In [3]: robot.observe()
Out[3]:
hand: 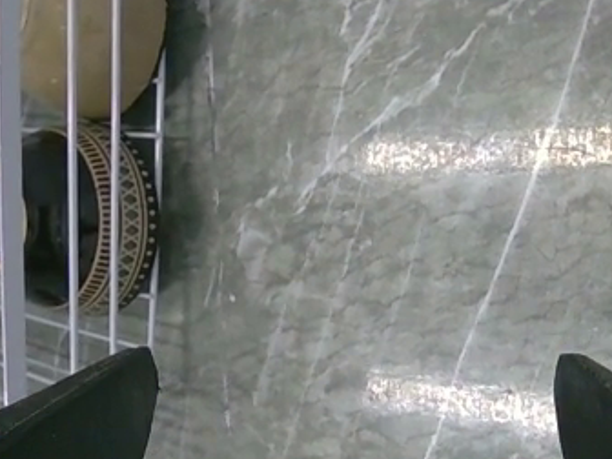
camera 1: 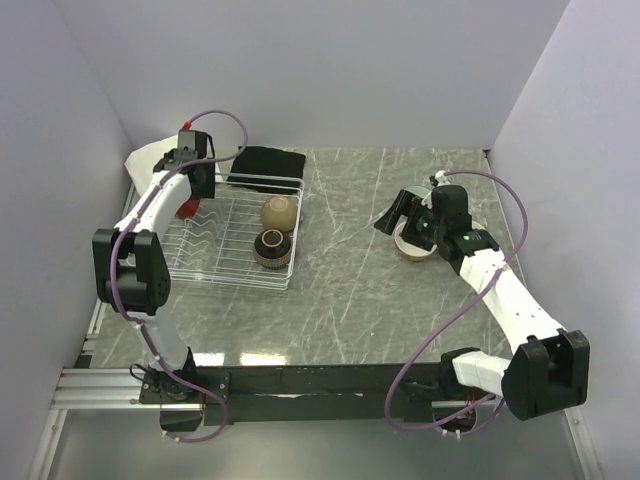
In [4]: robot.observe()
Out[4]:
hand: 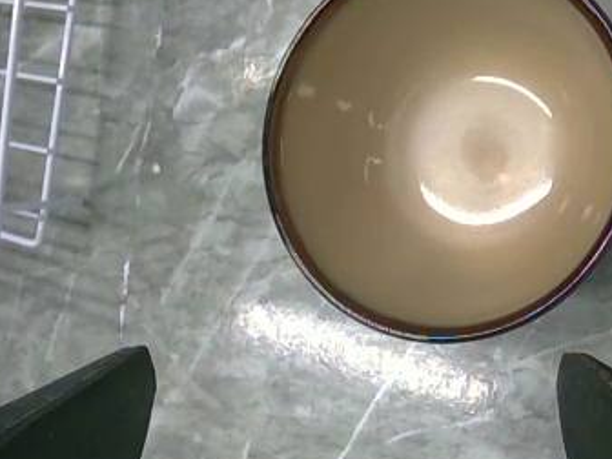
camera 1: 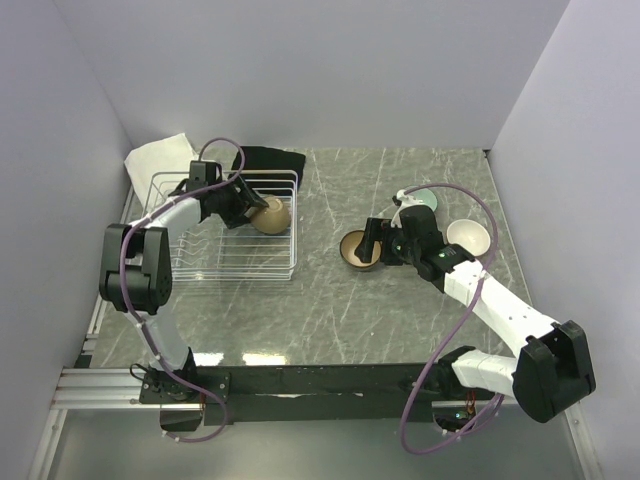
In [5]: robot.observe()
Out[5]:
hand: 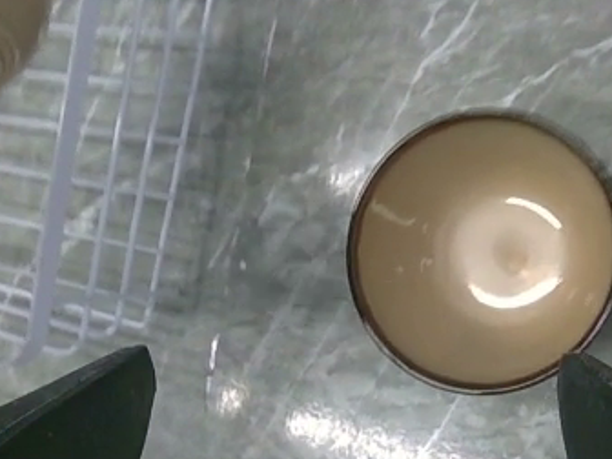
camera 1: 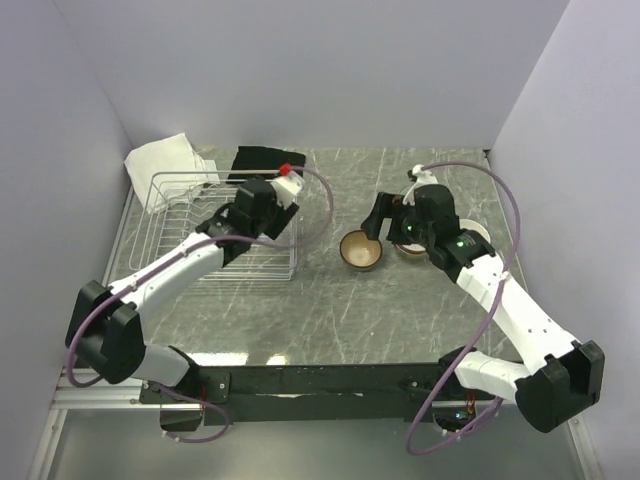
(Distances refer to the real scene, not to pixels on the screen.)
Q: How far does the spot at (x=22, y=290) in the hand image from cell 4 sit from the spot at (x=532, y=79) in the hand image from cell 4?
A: 10.5 inches.
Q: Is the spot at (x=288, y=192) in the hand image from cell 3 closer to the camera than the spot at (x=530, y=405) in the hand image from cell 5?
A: Nope.
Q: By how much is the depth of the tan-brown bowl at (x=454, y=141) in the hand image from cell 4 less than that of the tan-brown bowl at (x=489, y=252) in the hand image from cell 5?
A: 2.9 inches.
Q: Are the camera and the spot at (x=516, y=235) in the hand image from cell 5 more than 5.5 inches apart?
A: Yep.
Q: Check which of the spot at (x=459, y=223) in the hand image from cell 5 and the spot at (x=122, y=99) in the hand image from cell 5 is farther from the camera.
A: The spot at (x=122, y=99) in the hand image from cell 5.
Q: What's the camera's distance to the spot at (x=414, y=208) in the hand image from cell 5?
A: 12.3 inches.
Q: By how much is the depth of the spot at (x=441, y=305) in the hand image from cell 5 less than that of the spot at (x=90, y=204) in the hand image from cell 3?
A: 2.5 inches.
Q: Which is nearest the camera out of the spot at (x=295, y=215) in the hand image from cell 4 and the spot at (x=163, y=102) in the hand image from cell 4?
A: The spot at (x=295, y=215) in the hand image from cell 4.
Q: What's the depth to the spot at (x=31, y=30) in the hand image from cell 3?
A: 14.6 inches.
